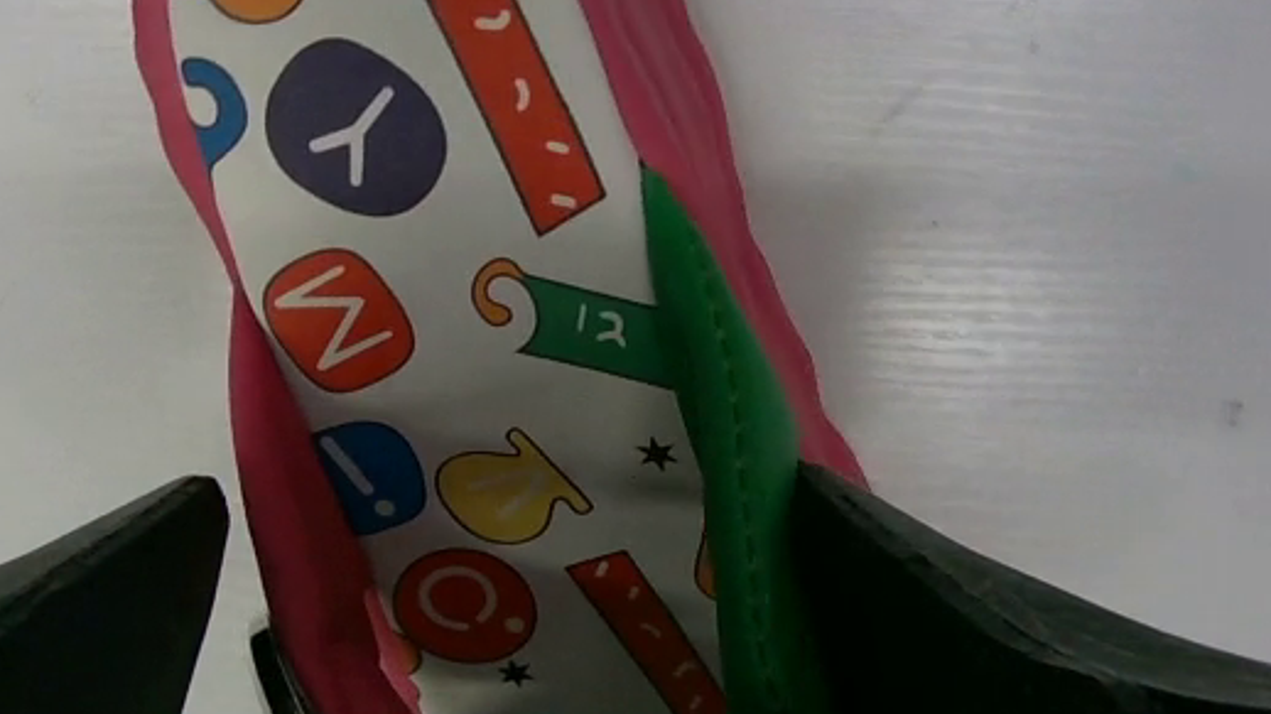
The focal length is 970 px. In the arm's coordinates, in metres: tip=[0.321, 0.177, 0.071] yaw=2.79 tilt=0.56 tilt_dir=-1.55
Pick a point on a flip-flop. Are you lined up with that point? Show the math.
Flip-flop: pixel (521, 371)
Spot straight below the gripper: (500, 490)
Gap right in the image: about 0.006 m
Gap up in the image: about 0.024 m
Image right, in the arm's axes = (cos(yaw), sin(yaw)) = (cos(2.79), sin(2.79)) = (-0.939, 0.344)
Image up, in the arm's axes = (-sin(yaw), cos(yaw)) = (-0.344, -0.939)
Move = gap right * image right + gap up * image up = 0.006 * (-0.939, 0.344) + 0.024 * (-0.344, -0.939) = (-0.014, -0.020) m
Goal = tip + move = (0.321, 0.177) + (-0.014, -0.020) = (0.307, 0.157) m
Length of the move = sqrt((-0.014)^2 + (-0.020)^2) = 0.024 m
Lined up (within 0.02 m)? 0.024 >= 0.02, so no
